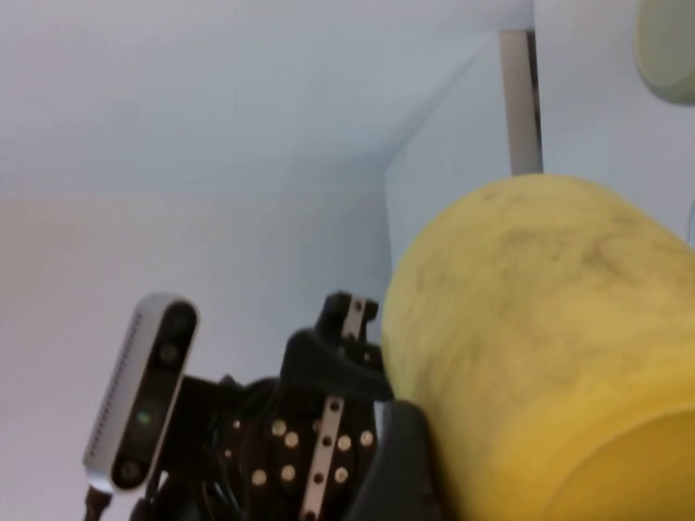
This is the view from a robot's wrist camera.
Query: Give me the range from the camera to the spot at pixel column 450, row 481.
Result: 9.6 centimeters
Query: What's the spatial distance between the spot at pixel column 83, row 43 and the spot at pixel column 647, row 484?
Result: 75.3 centimeters
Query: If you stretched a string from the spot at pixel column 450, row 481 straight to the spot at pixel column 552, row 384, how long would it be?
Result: 2.2 centimeters
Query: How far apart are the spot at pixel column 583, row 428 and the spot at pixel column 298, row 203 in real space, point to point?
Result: 139.4 centimeters
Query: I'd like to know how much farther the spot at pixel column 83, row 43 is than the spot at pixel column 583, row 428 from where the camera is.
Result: 62.9 centimeters
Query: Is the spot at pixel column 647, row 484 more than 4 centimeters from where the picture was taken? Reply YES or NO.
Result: YES
